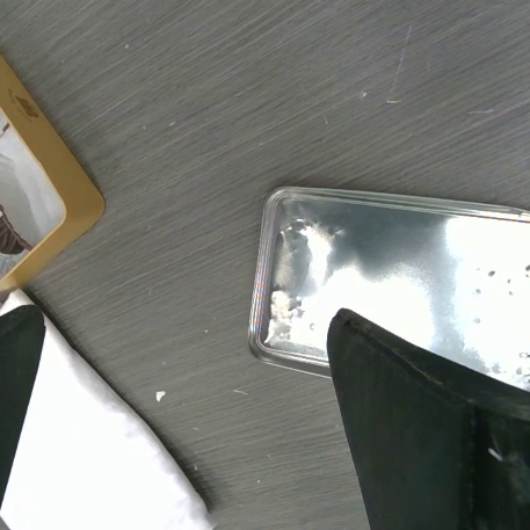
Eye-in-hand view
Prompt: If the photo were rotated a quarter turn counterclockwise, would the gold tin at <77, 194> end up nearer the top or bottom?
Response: bottom

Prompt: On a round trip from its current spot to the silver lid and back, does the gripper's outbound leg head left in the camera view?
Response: no

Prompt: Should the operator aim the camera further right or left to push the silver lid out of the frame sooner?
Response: left

